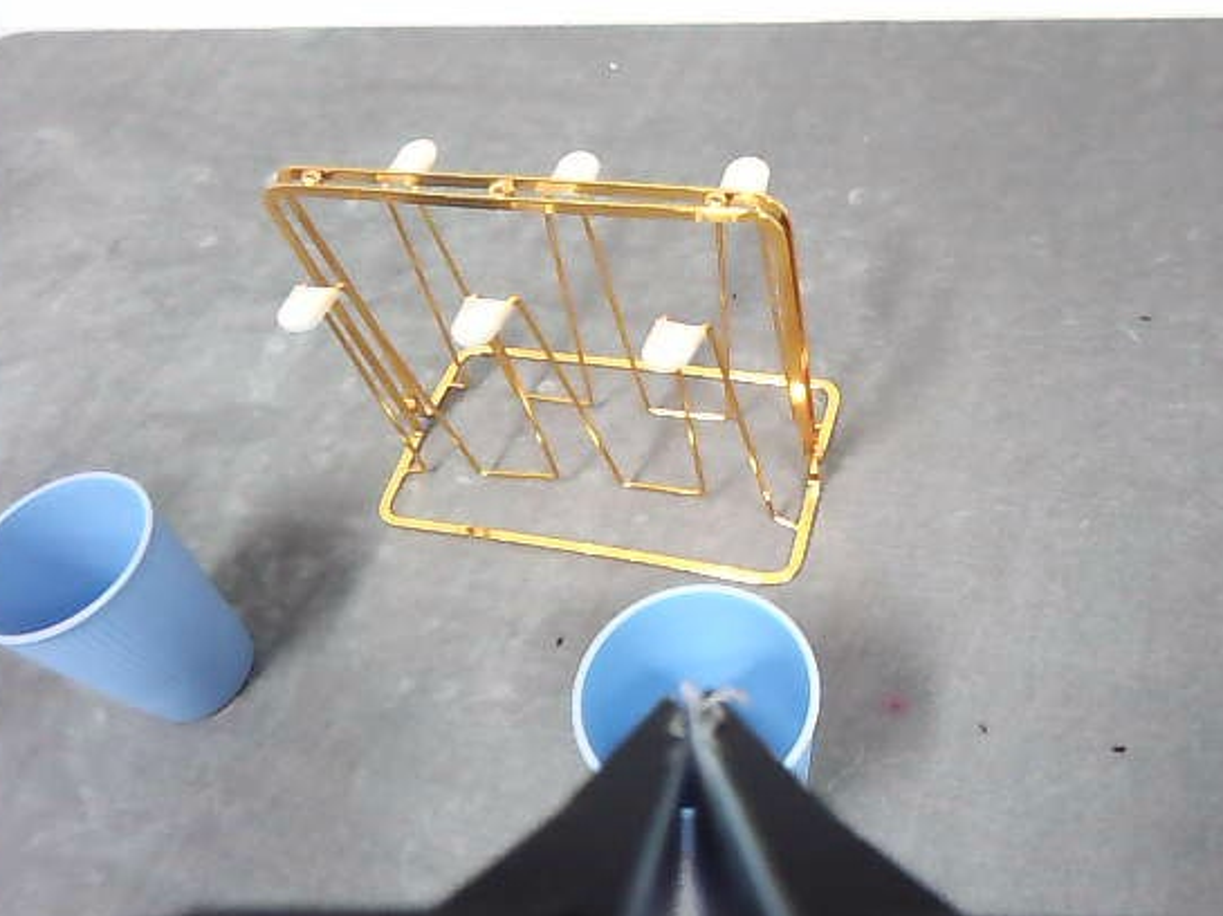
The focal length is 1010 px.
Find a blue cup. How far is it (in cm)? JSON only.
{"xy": [117, 593], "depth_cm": 40.2}
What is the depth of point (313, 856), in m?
0.437
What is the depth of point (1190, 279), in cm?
54.4
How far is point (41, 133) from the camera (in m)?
0.809
